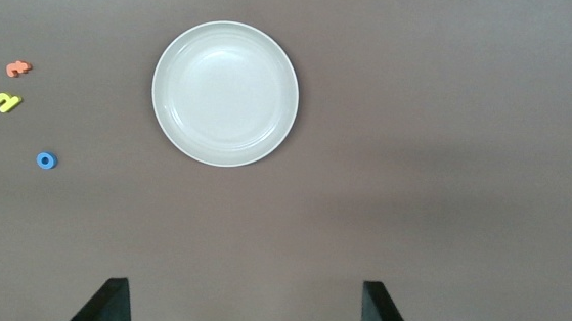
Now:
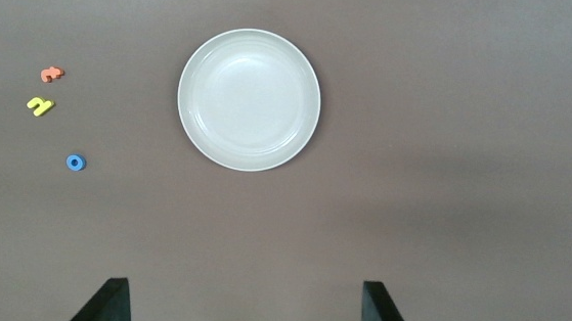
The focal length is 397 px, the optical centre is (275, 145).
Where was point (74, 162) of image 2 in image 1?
[44, 160]
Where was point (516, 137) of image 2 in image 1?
[491, 129]
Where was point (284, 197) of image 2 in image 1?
[263, 193]
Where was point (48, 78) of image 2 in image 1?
[14, 72]
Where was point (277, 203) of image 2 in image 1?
[256, 199]
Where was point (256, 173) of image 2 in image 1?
[234, 168]
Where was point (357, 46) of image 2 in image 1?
[335, 39]
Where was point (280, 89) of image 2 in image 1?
[258, 83]
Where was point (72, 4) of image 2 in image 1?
out of view
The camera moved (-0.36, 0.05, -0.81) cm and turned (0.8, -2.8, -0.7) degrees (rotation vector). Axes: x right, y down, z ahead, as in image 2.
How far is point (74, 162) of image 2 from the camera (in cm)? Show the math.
Same point in image 1: (44, 160)
Lens distortion: small
Corrected for the turn = (44, 160) rotated by (-0.8, 2.8, 0.7) degrees = (69, 162)
Disparity in x = 69 - 74 = -5 px, too small to triangulate
Depth ≈ 60.8 cm
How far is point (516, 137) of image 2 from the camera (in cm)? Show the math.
Same point in image 1: (491, 129)
Lens distortion: small
Corrected for the turn = (491, 129) rotated by (-0.8, 2.8, 0.7) degrees = (517, 137)
Disparity in x = 517 - 516 = 1 px, too small to triangulate
Depth ≈ 56.7 cm
